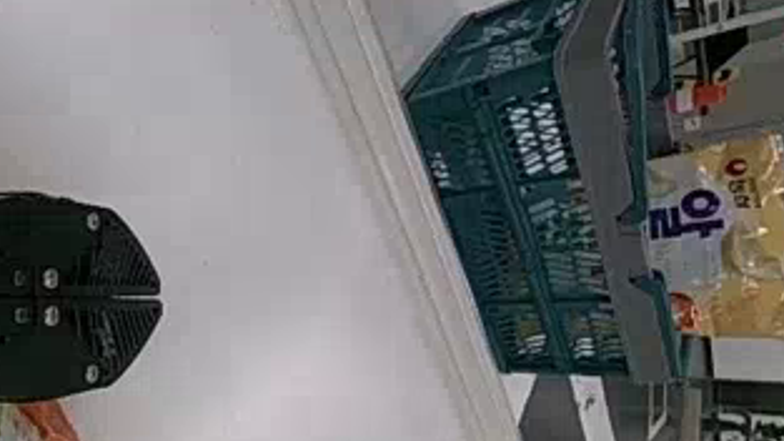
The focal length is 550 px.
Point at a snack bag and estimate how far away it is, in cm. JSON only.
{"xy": [725, 251], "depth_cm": 43.7}
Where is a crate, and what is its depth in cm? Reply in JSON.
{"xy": [532, 88], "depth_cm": 34.7}
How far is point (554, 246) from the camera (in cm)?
42.2
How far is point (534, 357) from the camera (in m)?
0.521
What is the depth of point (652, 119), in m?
0.499
